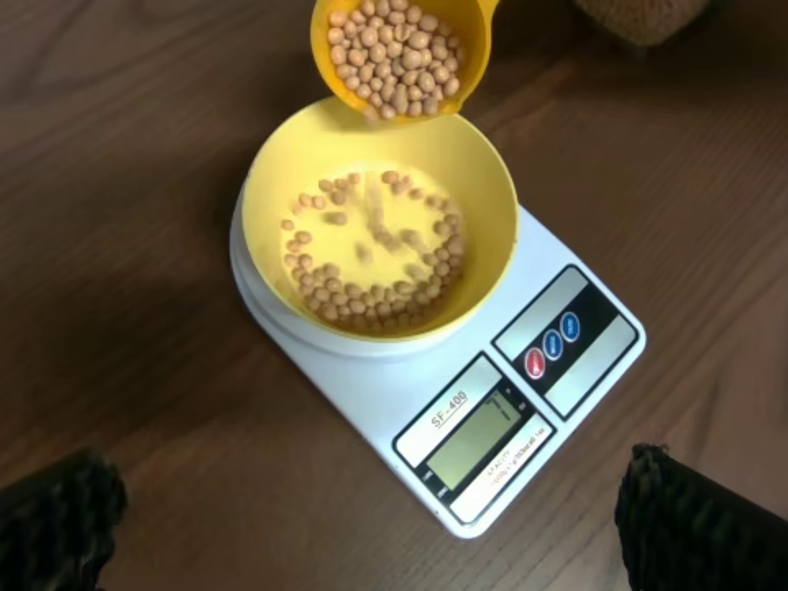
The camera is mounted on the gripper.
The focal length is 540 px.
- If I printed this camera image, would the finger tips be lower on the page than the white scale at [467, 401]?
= yes
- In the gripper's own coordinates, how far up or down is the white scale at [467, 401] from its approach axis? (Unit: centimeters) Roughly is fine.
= down: 9
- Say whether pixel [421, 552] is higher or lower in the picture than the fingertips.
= lower
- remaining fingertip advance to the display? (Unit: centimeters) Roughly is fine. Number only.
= 14
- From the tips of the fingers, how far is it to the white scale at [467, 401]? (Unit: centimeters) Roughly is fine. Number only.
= 18
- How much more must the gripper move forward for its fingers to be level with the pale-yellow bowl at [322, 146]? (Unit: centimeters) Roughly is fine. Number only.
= 20
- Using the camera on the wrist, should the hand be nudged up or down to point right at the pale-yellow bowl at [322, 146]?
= up
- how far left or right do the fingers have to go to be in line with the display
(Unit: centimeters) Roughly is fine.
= right: 5
